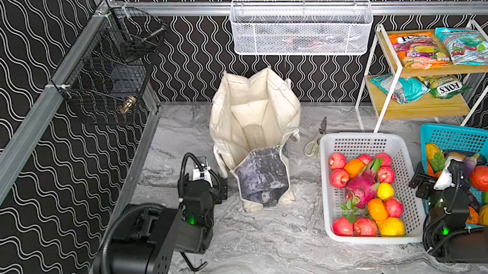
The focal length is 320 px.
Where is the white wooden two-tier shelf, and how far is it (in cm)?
(434, 71), 83.8 cm
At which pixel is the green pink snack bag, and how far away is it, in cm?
(465, 47), 86.2 cm
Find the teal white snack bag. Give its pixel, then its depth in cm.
(407, 89), 101.0 cm
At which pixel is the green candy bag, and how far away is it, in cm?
(443, 87), 101.9 cm
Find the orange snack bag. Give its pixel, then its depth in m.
(416, 51), 0.841 m
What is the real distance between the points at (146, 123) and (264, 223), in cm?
64.3
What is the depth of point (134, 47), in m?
0.958
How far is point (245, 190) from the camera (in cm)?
87.4
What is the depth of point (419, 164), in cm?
88.0
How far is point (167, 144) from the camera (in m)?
1.121
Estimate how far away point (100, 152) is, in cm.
92.5
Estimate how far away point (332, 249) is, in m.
0.882
